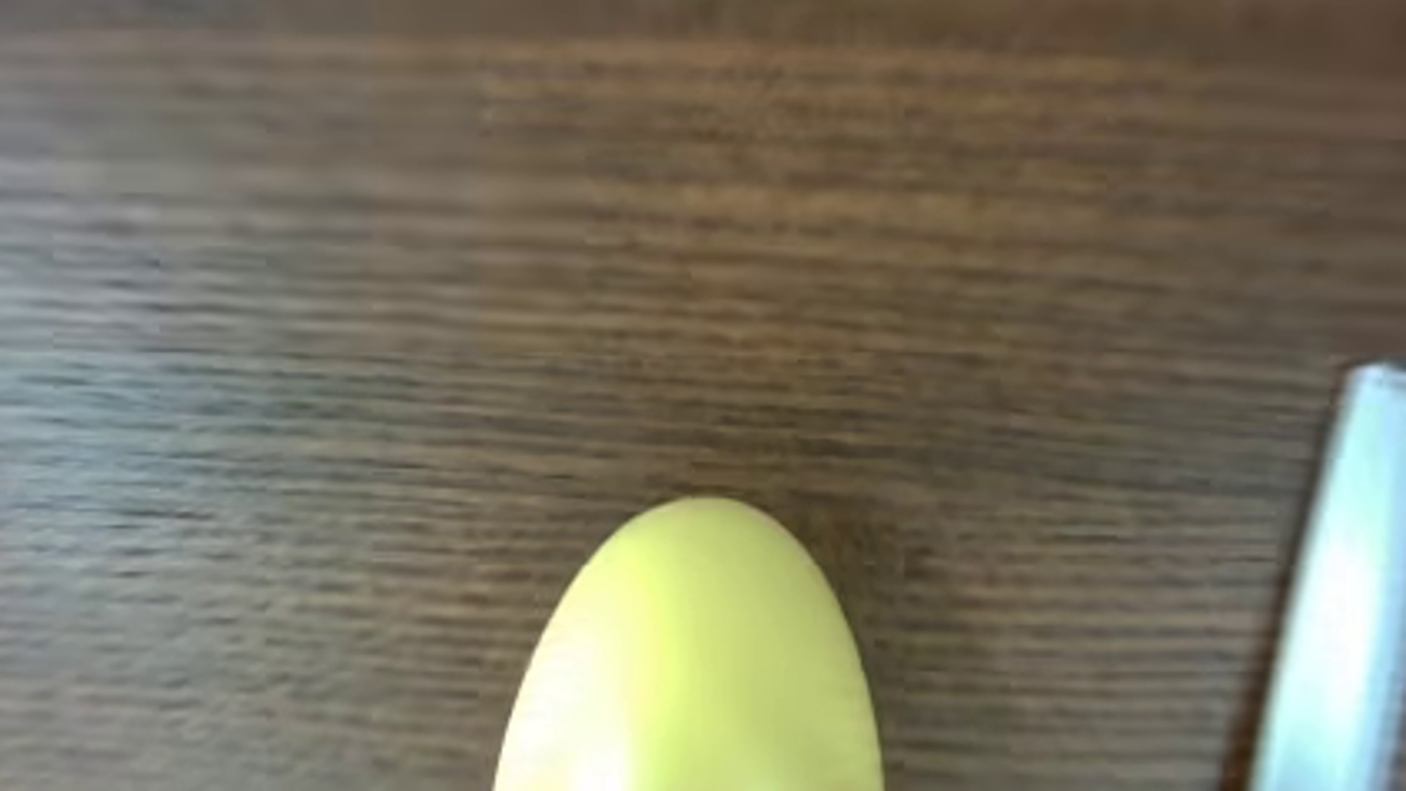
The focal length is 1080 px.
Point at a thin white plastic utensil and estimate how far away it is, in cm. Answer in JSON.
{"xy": [1337, 689], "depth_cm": 10.5}
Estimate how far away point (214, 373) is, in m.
0.110
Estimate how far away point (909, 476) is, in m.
0.107
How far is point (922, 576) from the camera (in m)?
0.108
